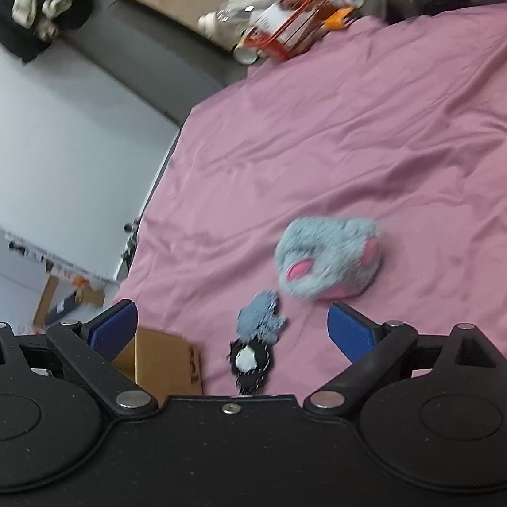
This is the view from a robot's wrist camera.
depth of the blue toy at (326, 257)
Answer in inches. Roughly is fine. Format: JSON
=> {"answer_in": 10}
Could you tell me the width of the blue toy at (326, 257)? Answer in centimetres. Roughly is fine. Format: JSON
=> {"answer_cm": 10}
